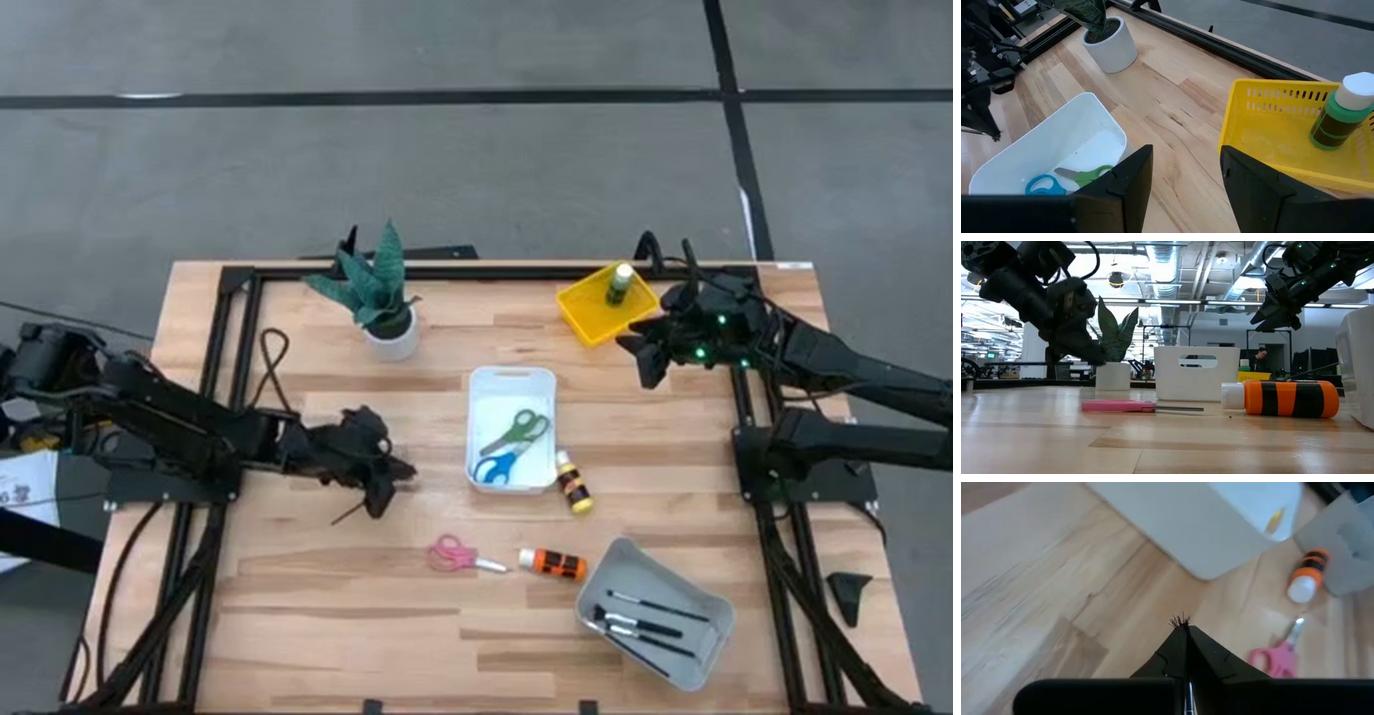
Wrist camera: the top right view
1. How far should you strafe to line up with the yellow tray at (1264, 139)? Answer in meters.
right 0.117 meters
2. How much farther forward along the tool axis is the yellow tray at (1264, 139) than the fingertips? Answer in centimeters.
15.2 centimeters
